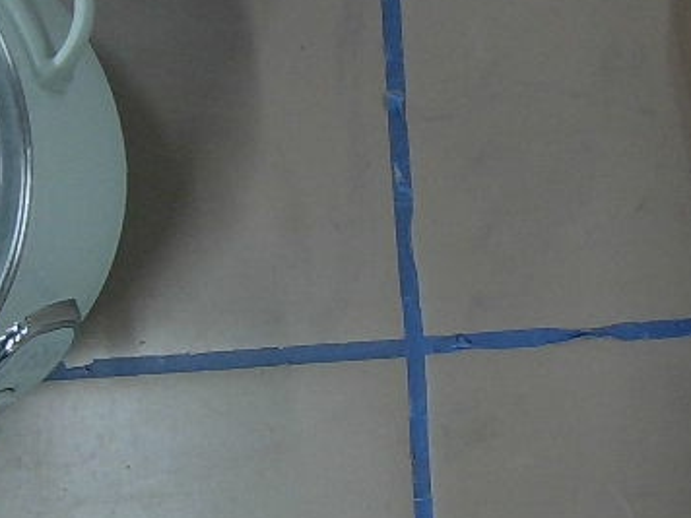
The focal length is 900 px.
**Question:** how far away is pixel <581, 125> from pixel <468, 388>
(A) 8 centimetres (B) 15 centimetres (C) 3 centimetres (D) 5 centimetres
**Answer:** (B)

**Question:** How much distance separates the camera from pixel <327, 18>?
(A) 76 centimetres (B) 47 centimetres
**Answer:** (B)

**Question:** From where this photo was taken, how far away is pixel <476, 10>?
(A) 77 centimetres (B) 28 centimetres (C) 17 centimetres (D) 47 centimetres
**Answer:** (D)

